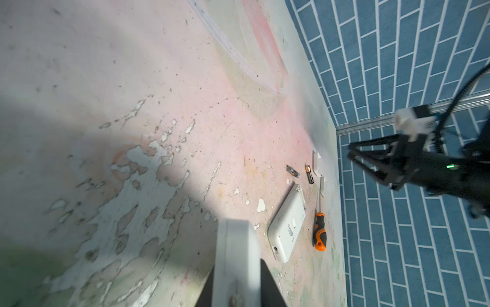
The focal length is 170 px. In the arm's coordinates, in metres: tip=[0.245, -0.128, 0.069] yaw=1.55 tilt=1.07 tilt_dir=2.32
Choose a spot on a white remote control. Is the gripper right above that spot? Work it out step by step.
White remote control: at (237, 247)
Where the gripper would land: (173, 250)
Gap right in the image ~ -0.020 m (as if seen from straight overhead; perspective puts the point's pixel right of the landing spot)
Gap up in the image ~ 0.015 m
Image right, in the arm's axes = (cos(yaw), sin(yaw)) = (cos(1.55), sin(1.55)) = (0.021, 1.000)
Image up, in the arm's axes = (-sin(yaw), cos(yaw)) = (-1.000, 0.021)
Move = gap right * image right + gap up * image up = -0.020 * (0.021, 1.000) + 0.015 * (-1.000, 0.021) = (-0.015, -0.020) m
New position = tip + move = (0.245, -0.128) + (-0.015, -0.020) = (0.230, -0.148) m
Length of the move = sqrt((-0.015)**2 + (-0.020)**2) = 0.025 m
Lined up (within 0.02 m)? 0.025 >= 0.02, so no
